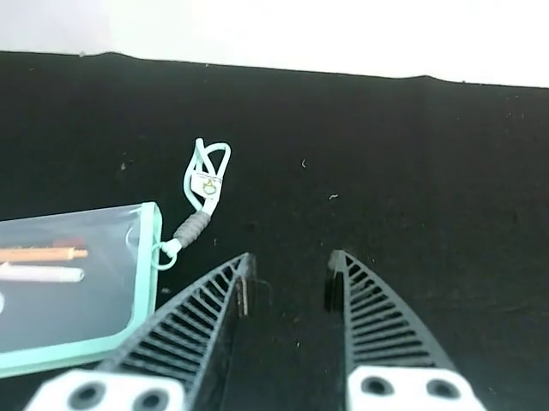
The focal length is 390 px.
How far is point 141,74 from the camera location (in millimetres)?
509

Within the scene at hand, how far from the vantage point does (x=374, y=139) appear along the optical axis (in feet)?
1.32

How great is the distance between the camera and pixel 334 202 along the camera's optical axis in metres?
0.36

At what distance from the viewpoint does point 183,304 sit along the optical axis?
10.7 cm

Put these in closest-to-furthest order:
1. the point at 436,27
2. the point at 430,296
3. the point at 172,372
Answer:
the point at 172,372 → the point at 430,296 → the point at 436,27

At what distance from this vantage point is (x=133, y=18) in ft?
1.56

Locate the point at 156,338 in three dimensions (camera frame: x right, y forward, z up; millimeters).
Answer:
(-28, 96, -34)

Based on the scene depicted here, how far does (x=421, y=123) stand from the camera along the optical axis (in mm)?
409

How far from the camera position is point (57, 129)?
461 mm

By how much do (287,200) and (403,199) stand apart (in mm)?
105

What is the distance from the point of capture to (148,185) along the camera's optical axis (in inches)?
15.50

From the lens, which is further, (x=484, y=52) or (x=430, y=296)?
(x=484, y=52)

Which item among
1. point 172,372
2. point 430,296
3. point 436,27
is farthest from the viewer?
point 436,27

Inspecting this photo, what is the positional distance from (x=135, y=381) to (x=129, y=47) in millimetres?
518

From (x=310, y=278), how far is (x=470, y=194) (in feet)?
0.55

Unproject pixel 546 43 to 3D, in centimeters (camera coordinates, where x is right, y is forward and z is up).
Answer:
(31.1, 43.7, 17.8)

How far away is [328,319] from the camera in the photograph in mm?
289

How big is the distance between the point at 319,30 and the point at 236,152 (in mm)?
181

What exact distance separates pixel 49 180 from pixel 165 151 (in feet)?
0.40

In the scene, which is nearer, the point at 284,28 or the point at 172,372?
the point at 172,372

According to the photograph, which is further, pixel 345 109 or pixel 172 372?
pixel 345 109

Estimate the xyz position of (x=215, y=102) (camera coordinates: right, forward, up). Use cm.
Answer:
(-6.6, 46.2, 11.6)

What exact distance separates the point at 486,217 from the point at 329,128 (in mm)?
174
